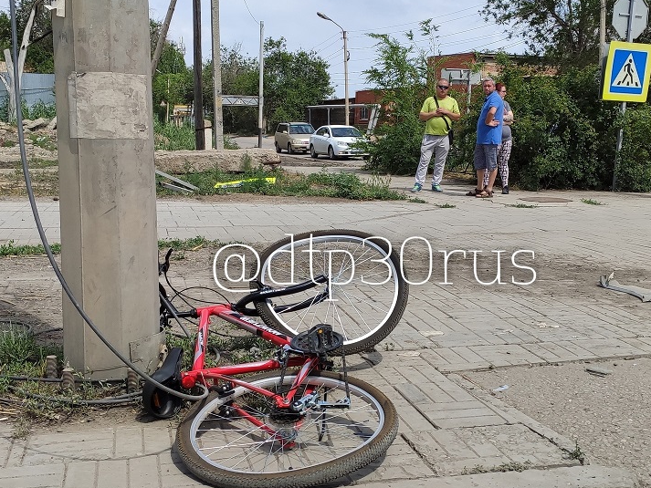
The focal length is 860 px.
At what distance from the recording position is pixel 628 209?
12821 millimetres

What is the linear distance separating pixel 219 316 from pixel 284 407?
86 cm

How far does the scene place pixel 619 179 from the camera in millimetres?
15649

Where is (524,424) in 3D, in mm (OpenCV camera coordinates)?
(924, 839, 3904)

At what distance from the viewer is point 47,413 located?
391 cm

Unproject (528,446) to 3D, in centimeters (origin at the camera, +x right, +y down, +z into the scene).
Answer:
(88, 88, 364)

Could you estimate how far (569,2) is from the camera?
4318cm

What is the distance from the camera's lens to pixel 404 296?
16.1ft

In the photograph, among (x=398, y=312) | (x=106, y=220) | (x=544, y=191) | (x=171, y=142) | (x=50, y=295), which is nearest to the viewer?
(x=106, y=220)

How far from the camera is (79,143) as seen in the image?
3891mm

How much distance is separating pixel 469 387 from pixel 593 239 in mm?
5690

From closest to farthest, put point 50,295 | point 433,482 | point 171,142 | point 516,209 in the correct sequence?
point 433,482, point 50,295, point 516,209, point 171,142

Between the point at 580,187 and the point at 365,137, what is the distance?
6406 mm

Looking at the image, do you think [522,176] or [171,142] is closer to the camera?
[522,176]

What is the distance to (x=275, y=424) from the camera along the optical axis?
3.60 meters

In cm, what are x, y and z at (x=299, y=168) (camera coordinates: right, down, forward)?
(-73, -222, 2525)

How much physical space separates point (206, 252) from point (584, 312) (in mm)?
3567

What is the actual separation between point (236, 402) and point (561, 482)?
1393mm

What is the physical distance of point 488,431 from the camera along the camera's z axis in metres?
3.81

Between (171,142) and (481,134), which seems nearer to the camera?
(481,134)

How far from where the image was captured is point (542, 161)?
15.4m

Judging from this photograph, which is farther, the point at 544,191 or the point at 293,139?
the point at 293,139

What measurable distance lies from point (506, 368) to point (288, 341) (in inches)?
62.8
